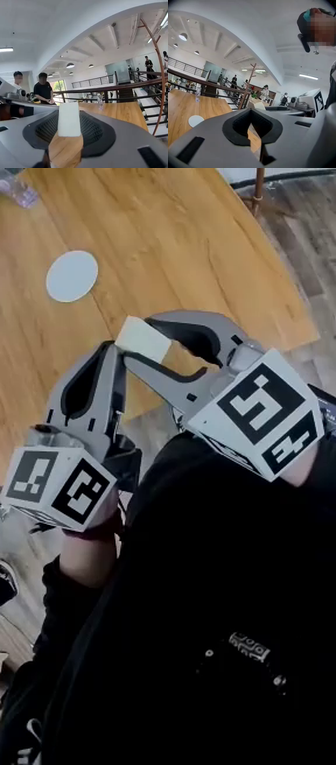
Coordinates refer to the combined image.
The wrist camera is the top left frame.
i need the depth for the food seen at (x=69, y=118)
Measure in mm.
94
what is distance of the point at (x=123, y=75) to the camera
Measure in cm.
525.7
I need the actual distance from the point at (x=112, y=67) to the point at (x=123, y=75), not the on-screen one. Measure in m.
1.240
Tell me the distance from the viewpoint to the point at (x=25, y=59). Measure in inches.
86.1
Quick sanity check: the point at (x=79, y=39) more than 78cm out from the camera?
Yes.
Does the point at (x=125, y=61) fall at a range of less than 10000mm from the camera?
Yes.
